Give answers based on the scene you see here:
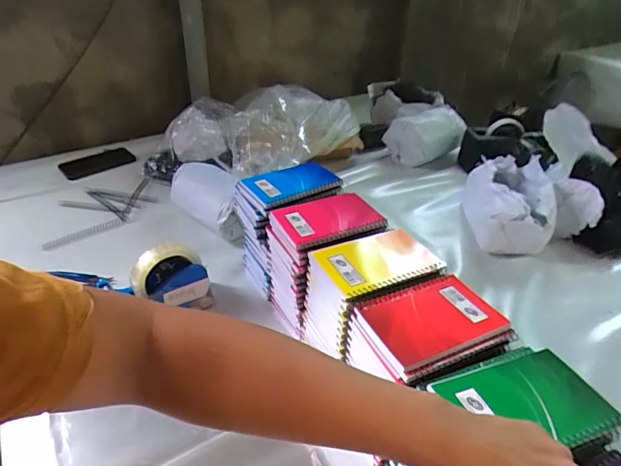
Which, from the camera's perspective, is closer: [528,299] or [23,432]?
[23,432]

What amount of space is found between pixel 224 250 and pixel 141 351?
20.40 inches

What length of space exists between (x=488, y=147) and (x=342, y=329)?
0.754 m

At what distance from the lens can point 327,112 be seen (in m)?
1.075

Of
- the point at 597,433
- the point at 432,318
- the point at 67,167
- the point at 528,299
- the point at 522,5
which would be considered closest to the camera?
the point at 597,433

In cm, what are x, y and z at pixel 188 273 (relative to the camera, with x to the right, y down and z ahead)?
(-18.7, 6.0, 62.6)

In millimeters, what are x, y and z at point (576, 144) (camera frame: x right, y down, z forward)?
(506, -170, 857)

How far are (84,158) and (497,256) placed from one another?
37.87 inches

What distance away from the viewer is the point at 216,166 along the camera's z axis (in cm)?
88.0

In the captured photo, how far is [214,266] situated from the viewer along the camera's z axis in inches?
29.29

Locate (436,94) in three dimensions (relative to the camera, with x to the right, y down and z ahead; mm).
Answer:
(342, -382, 1199)

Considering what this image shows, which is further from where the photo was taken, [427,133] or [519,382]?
[427,133]

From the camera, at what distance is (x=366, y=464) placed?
19.09 inches

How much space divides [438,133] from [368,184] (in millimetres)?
229

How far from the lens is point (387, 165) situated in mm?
1101

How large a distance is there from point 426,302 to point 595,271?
20.48 inches

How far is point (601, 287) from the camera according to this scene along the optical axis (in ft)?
2.479

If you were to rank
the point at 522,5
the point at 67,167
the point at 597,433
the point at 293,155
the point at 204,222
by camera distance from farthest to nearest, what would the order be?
1. the point at 522,5
2. the point at 67,167
3. the point at 293,155
4. the point at 204,222
5. the point at 597,433

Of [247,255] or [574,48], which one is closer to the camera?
[247,255]

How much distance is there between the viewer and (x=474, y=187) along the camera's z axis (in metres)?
0.889

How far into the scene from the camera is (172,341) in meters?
0.268

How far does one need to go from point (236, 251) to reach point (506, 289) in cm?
46.5

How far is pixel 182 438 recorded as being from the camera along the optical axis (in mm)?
490
